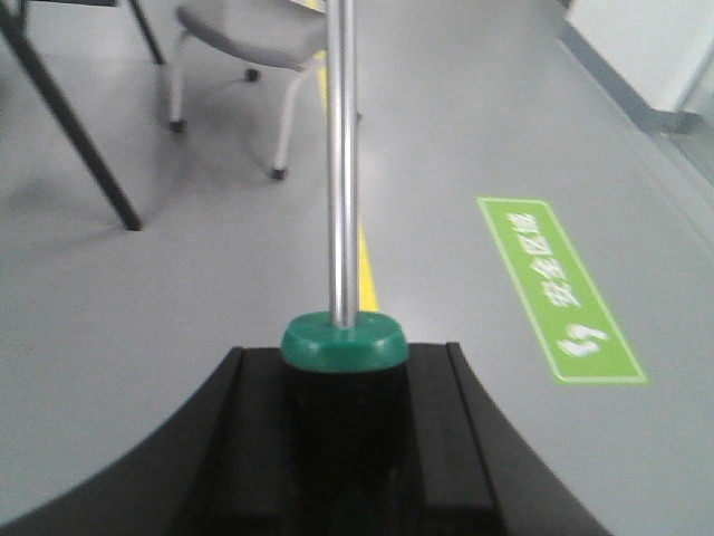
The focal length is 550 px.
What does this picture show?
A shiny rod runs down to a green-topped black device above a grey floor, with a yellow line, a green sign with white characters and part of a chair in view.

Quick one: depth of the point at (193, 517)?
about 7 centimeters

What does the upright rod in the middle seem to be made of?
It seems to be made of shiny metal.

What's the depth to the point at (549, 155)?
about 223 centimeters

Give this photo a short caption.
Gripper view over a grey floor

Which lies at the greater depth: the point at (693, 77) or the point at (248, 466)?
the point at (693, 77)

